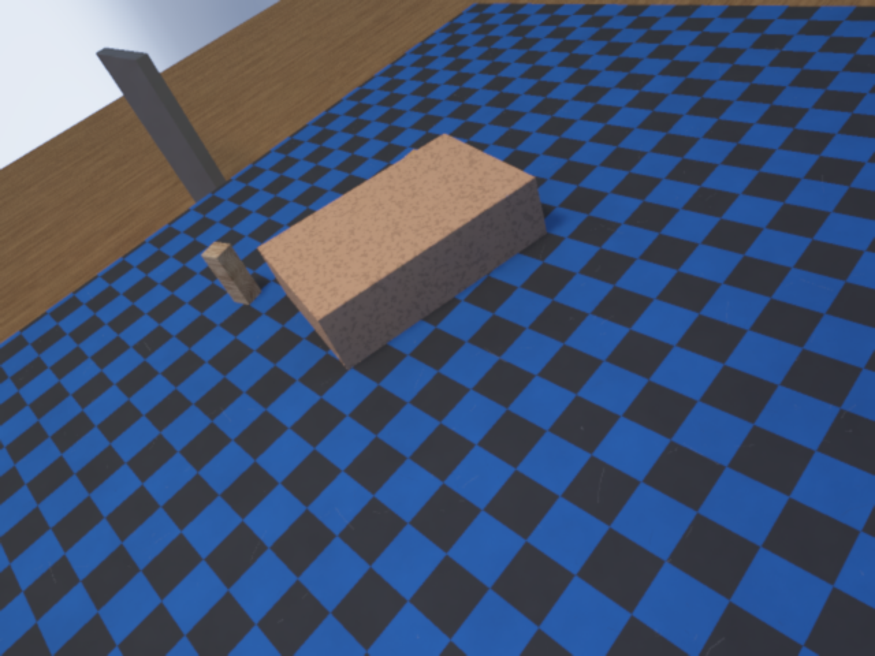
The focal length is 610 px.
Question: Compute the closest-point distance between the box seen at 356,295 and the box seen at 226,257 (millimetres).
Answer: 36 mm

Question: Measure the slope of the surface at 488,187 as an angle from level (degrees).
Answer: 0°

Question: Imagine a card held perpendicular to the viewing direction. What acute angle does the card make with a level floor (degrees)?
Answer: 47°

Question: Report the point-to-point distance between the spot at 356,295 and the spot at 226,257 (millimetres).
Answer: 194 mm

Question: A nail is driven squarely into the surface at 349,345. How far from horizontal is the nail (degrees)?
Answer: 0°

